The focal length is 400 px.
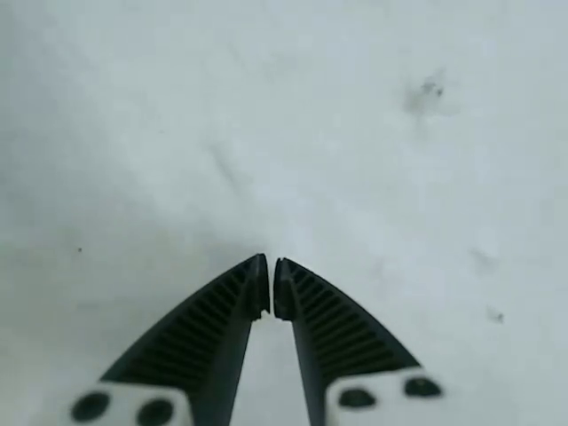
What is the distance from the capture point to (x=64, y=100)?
11.7cm

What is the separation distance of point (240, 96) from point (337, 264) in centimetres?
6.4

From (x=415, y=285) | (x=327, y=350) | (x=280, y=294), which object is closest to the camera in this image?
(x=327, y=350)

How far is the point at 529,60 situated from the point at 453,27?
0.03 meters

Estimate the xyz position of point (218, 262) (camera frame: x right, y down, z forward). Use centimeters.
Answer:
(-2.0, 1.9, 13.5)

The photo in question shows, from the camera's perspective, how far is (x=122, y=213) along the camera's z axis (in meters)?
0.13

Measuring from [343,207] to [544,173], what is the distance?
0.07 meters

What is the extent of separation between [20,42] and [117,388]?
9.7cm

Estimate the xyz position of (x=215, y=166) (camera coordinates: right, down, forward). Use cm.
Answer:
(-2.0, -1.3, 12.5)

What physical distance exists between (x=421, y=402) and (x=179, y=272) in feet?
0.28

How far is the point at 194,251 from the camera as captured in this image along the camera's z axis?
134 mm

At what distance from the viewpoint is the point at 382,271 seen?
141mm

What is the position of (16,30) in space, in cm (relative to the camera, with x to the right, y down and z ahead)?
(-7.3, -4.9, 11.2)

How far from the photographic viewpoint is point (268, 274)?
0.410 feet

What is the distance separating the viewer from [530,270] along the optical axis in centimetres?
14.8

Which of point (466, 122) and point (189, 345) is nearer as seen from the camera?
point (189, 345)

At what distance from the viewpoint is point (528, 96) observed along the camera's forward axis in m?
0.13

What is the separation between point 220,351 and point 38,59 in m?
0.10

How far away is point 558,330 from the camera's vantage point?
0.508 ft

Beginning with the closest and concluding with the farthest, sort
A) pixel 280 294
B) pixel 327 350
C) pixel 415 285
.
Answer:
pixel 327 350, pixel 280 294, pixel 415 285

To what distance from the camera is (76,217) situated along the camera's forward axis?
0.418 ft

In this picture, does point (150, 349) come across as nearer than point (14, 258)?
Yes

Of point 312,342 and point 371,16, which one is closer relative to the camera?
point 312,342
